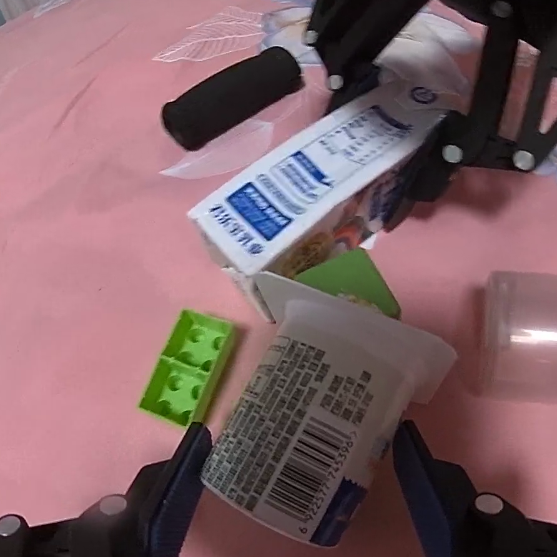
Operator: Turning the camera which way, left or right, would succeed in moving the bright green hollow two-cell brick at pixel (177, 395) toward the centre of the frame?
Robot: Left.
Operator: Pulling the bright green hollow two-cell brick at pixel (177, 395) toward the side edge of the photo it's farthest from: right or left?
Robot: Right.
